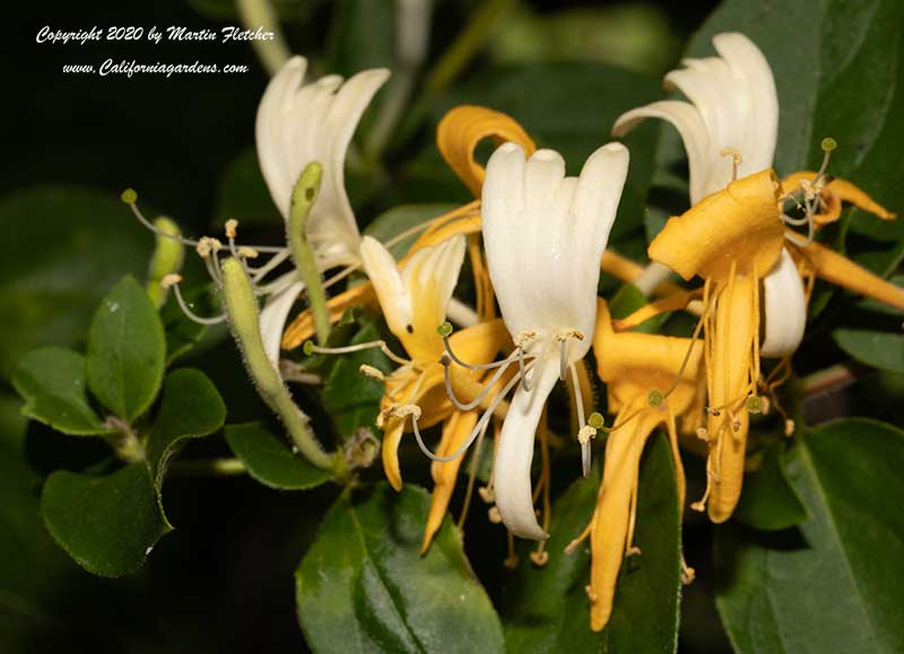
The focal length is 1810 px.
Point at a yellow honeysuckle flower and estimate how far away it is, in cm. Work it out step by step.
Location: (629, 439)
Opposite edges: (596, 629), (654, 336)
Span in pixels = sqrt((654 - 596)**2 + (629 - 336)**2) = 299 px
Physical span ~ 2.8 cm
Distance = focal length * physical span / span in pixels = 1810 * 2.8 / 299 = 16.9 cm
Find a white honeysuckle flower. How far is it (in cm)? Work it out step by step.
Location: (542, 288)
Opposite edges: (515, 532), (559, 156)
Span in pixels = sqrt((559 - 515)**2 + (532 - 156)**2) = 379 px
Physical span ~ 3.4 cm
Distance = focal length * physical span / span in pixels = 1810 * 3.4 / 379 = 16.2 cm
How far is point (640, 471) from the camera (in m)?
0.173
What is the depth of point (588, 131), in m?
0.244
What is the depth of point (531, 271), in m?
0.161
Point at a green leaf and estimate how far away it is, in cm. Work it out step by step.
Location: (125, 350)
Opposite edges: (125, 420), (127, 277)
Span in pixels = sqrt((127 - 125)**2 + (420 - 277)**2) = 143 px
Physical span ~ 1.5 cm
Distance = focal length * physical span / span in pixels = 1810 * 1.5 / 143 = 19.0 cm
